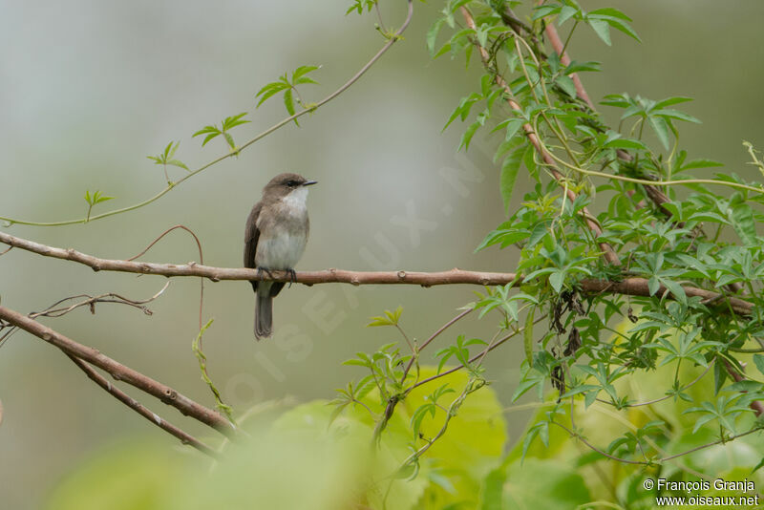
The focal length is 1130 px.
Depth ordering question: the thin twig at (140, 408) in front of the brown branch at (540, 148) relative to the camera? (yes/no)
Yes.

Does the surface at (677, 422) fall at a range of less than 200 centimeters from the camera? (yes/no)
Yes.

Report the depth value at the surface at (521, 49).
Roughly 94.2 centimeters.

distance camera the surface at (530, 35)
Roughly 92.6 centimeters.

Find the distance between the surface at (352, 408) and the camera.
Roughly 87.9 centimeters.

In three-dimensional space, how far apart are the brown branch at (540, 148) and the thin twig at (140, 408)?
Roughly 37.2 centimeters.

